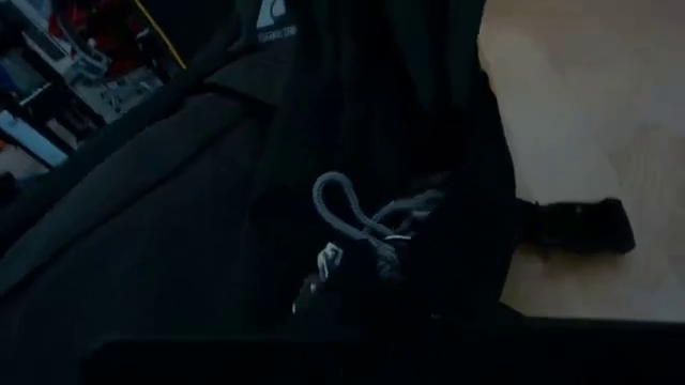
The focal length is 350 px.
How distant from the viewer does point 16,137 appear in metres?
2.854

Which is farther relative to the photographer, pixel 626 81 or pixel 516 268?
pixel 626 81

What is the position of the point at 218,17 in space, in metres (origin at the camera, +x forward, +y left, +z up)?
(1.340, 0.491, 0.694)

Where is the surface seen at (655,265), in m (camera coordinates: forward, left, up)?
(0.152, -0.138, -0.031)

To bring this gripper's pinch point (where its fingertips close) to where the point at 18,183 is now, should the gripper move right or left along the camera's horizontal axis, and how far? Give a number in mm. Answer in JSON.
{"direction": "left", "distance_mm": 2977}

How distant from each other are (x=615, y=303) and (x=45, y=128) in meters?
3.831

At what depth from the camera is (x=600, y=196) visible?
0.183m

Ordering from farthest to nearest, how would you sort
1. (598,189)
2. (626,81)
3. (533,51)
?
1. (533,51)
2. (626,81)
3. (598,189)

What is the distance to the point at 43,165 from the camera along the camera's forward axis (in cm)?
308.8

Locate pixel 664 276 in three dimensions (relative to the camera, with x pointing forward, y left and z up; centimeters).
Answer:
(14.8, -13.8, -3.5)

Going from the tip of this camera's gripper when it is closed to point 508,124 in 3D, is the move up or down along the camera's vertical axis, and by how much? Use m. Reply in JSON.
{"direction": "up", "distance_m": 0.070}

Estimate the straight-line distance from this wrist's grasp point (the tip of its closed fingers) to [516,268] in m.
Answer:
0.103

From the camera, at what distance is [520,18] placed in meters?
0.338

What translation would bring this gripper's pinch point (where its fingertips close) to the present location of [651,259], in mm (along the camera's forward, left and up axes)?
(45, -128, -10)

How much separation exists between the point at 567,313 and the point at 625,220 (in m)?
0.052

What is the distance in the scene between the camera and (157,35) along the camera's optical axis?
143.2cm

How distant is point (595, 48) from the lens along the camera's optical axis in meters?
0.264

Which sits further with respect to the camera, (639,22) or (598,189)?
(639,22)

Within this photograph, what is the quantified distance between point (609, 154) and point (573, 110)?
4.8 cm

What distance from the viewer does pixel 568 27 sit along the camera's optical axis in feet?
0.975

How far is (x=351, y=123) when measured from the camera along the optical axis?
0.416ft

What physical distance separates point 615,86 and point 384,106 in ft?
0.669

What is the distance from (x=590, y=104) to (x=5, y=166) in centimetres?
430.1

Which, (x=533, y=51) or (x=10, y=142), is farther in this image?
(x=10, y=142)

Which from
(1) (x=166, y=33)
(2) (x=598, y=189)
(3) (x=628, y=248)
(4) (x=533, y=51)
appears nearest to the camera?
(3) (x=628, y=248)

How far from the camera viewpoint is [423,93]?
4.44 inches

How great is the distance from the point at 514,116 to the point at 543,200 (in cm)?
8.2
